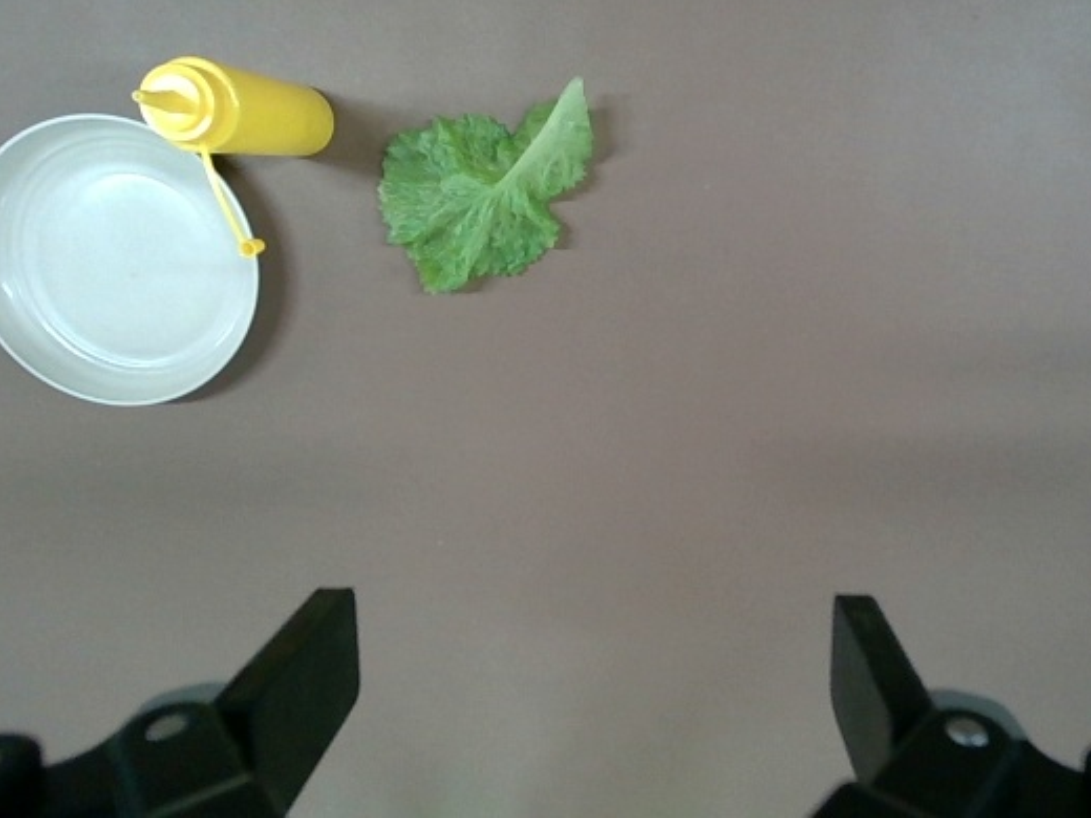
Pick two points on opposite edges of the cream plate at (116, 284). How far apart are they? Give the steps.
Real size ≈ 19.5 cm
Opposite edges: (118, 118), (118, 403)
Size in pixels = 403 − 118 = 285 px
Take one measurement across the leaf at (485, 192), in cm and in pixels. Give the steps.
Real size ≈ 14.4 cm
Opposite edges: (387, 221), (587, 164)
Size in pixels = √((587 − 387)² + (221 − 164)²) = 208 px
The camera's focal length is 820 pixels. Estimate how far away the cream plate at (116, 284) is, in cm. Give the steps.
Depth = focal length × real size ÷ size in pixels = 820 × 19.5 ÷ 285 = 56.1 cm
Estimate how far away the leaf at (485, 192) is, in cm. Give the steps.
Depth = focal length × real size ÷ size in pixels = 820 × 14.4 ÷ 208 = 56.8 cm
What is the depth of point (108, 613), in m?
0.620
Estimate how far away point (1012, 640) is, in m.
0.614
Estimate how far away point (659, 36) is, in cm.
53.7
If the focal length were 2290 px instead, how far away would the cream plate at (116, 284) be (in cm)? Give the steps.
Depth = focal length × real size ÷ size in pixels = 2290 × 19.5 ÷ 285 = 156.7 cm
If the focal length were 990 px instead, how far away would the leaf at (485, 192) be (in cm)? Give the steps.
Depth = focal length × real size ÷ size in pixels = 990 × 14.4 ÷ 208 = 68.5 cm
